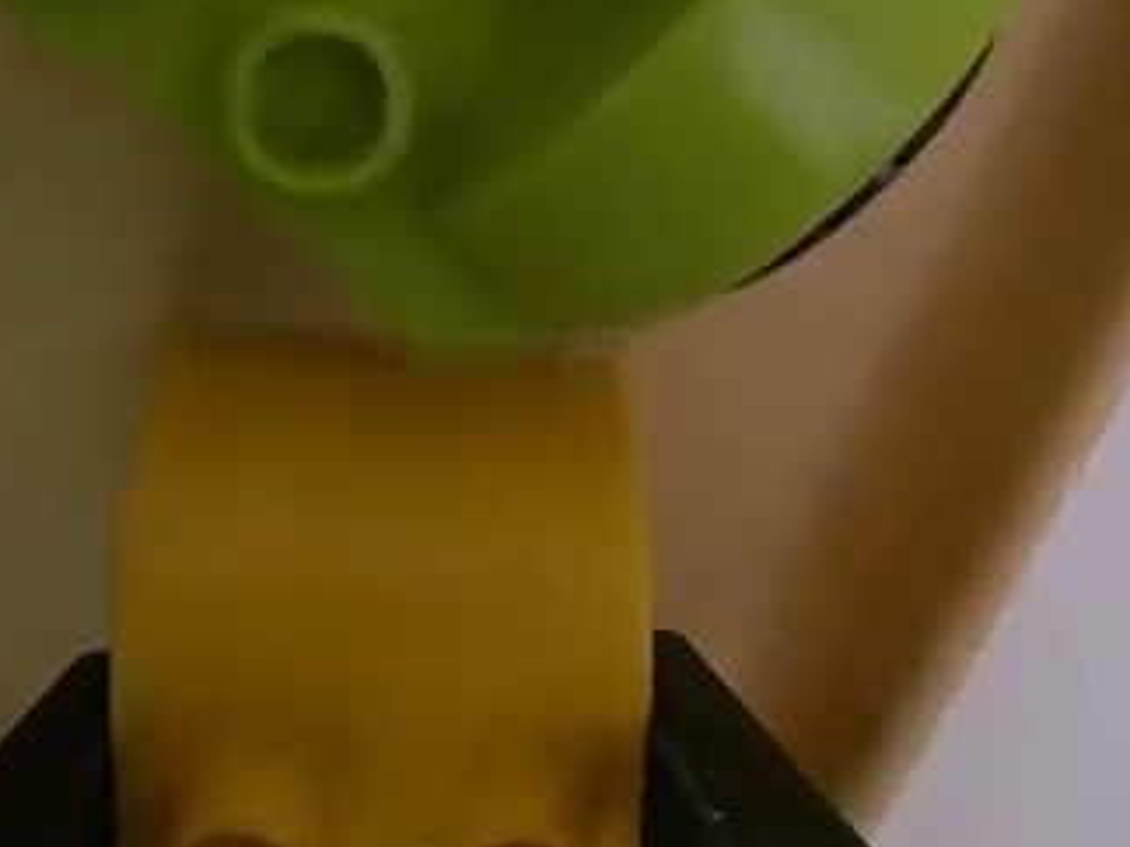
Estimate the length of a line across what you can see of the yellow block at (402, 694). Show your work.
Real span ≈ 3.1 cm
Edge pixels: (113, 694), (648, 694)
Span in pixels = 648 − 113 = 535 px
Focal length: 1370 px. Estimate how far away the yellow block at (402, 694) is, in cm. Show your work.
Distance from the camera = focal length × real span ÷ span in pixels = 1370 × 3.1 ÷ 535 = 7.9 cm
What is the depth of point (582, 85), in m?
0.065
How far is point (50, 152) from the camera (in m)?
0.092
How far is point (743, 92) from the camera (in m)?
0.062
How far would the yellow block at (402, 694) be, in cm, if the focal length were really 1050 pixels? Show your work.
Distance from the camera = focal length × real span ÷ span in pixels = 1050 × 3.1 ÷ 535 = 6.1 cm
